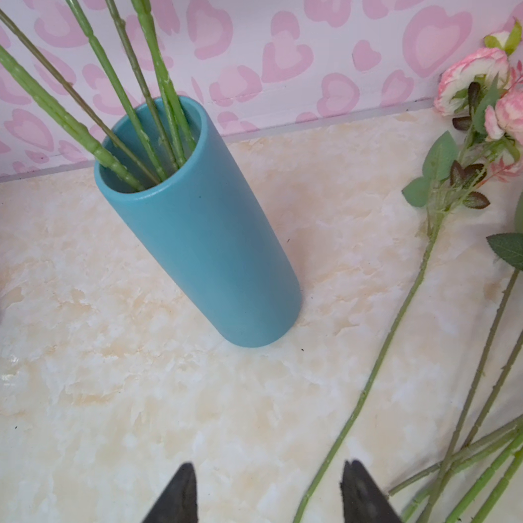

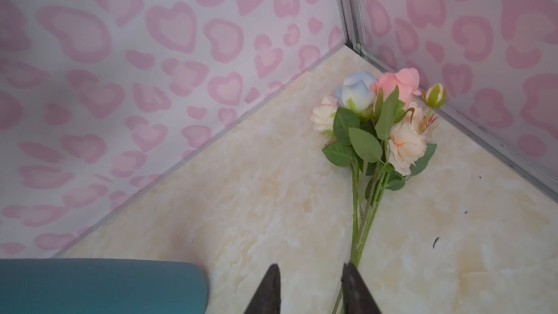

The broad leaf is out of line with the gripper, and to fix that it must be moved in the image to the left.
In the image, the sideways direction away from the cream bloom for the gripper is left.
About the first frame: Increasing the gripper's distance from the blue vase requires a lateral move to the right.
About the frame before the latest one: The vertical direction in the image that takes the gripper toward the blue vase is up.
